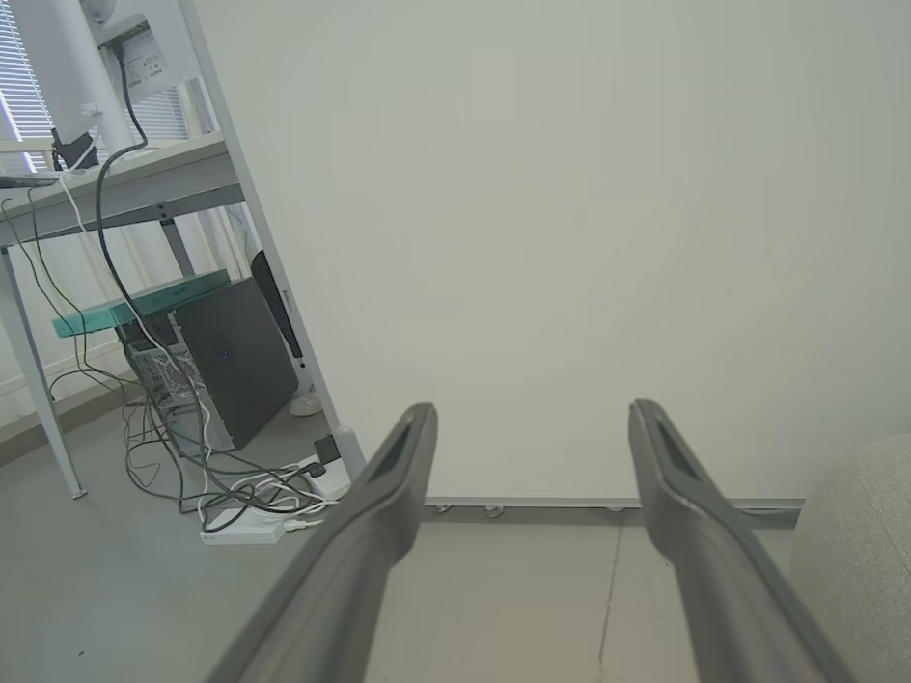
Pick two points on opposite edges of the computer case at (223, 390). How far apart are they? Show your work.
Real span ≈ 45.2 cm
Edge pixels: (184, 304), (247, 441)
Span in pixels = √((247 − 184)² + (441 − 304)²) = 151 px
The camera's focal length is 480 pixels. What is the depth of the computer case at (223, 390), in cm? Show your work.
Depth = focal length × real span ÷ span in pixels = 480 × 45.2 ÷ 151 = 143.7 cm
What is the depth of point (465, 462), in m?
0.854
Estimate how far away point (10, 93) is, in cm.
154.5
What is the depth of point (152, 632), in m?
0.800
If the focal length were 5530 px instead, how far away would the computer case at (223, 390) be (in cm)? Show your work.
Depth = focal length × real span ÷ span in pixels = 5530 × 45.2 ÷ 151 = 1655.3 cm
